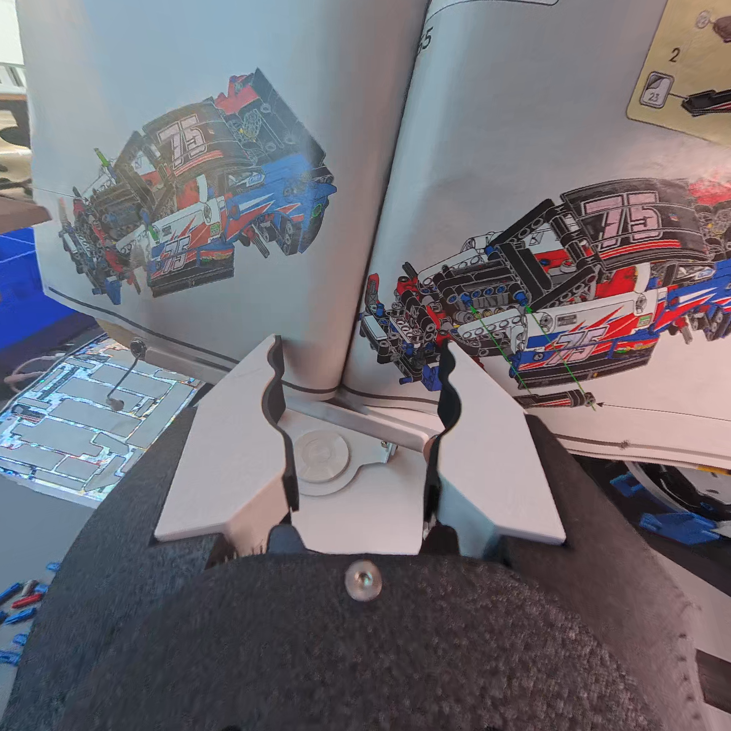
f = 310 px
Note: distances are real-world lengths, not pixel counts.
Tell me how far it is between the spot at pixel (x=406, y=175) and the spot at pixel (x=677, y=326).
Answer: ~130 mm.
Looking at this photo, what's the depth of the spot at pixel (x=400, y=171)?
Answer: ~132 mm.
For this image, determine the depth of the spot at pixel (x=406, y=175).
Answer: ~130 mm.
In this image, which is closer: the spot at pixel (x=311, y=52) or the spot at pixel (x=436, y=484)?
Answer: The spot at pixel (x=436, y=484).
Where along the depth axis is the spot at pixel (x=641, y=501), counting from the camera?
Answer: ~272 mm.
